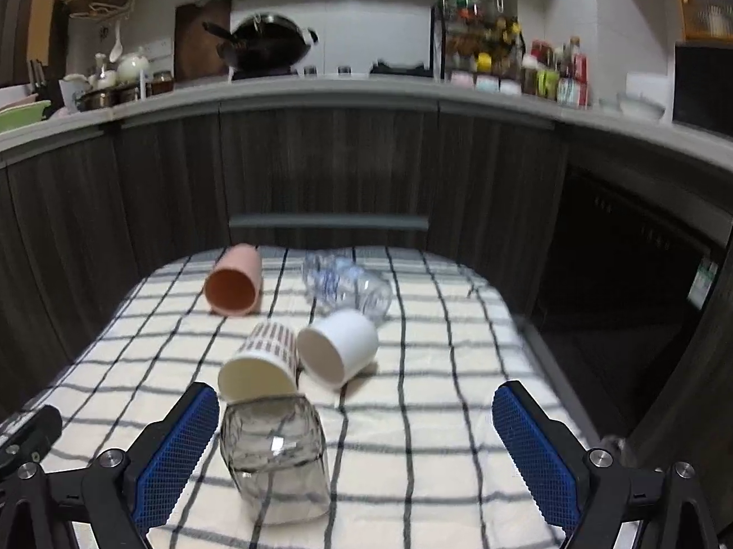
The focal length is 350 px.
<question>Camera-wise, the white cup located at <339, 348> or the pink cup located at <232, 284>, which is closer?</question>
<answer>white cup</answer>
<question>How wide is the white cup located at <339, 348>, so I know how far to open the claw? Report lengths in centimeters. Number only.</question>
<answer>8.8</answer>
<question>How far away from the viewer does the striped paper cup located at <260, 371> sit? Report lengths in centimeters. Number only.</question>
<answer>28.7</answer>
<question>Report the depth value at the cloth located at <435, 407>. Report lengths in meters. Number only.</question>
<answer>0.325</answer>
